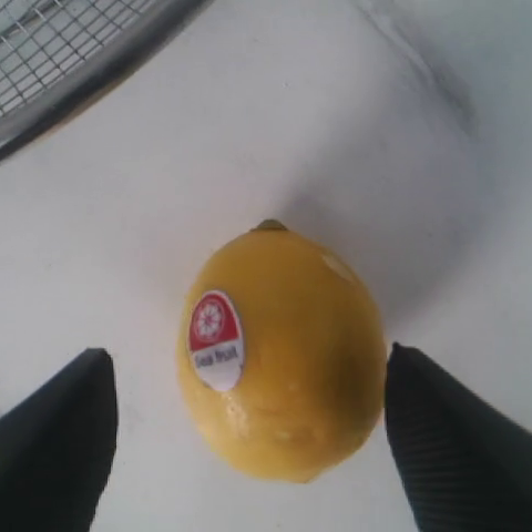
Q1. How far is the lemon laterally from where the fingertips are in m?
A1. 0.007m to the right

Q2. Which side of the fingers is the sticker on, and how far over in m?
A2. 0.008m to the left

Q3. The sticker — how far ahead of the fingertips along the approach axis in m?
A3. 0.010m

